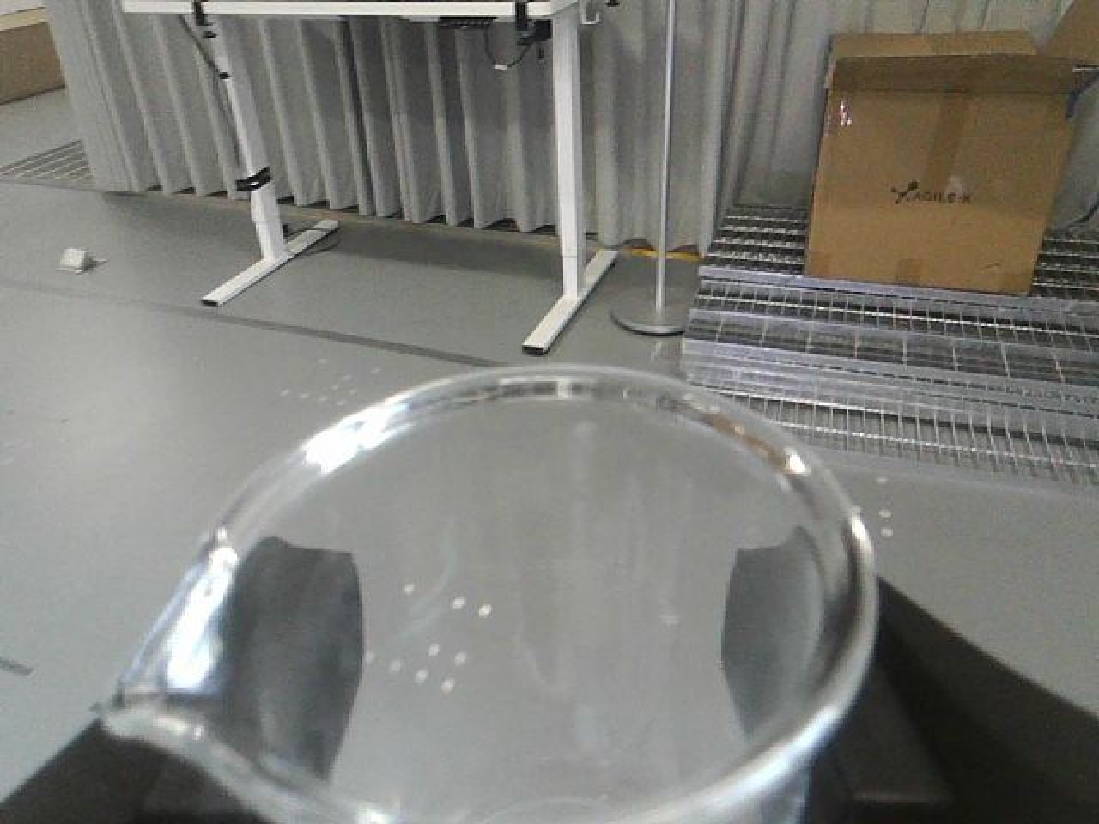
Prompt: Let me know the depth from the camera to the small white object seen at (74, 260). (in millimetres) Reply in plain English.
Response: The camera is 2812mm from the small white object seen at (74, 260).

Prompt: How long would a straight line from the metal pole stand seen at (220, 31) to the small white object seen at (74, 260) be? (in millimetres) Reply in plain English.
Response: It comes to 977mm.

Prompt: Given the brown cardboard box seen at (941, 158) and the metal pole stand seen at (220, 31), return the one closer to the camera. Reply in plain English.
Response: It looks like the brown cardboard box is nearer.

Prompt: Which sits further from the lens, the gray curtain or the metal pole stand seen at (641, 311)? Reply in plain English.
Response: The gray curtain is farther.

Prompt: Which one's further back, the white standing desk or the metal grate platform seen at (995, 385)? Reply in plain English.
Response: The white standing desk is the farther one.

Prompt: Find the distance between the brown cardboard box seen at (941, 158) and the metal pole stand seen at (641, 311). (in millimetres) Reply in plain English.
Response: It comes to 832mm.

